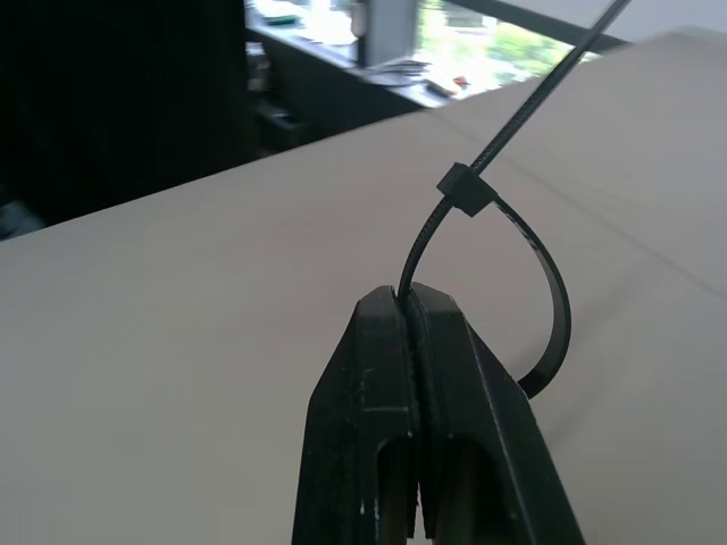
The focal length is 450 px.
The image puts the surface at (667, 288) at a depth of 0.23 metres.
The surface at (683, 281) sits 0.24 metres from the camera.
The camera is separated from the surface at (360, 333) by 0.07 metres.
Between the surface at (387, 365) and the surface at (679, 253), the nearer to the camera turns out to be the surface at (387, 365).
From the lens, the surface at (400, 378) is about 0.06 metres away.
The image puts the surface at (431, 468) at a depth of 0.06 metres.
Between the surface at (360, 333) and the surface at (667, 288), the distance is 0.22 metres.
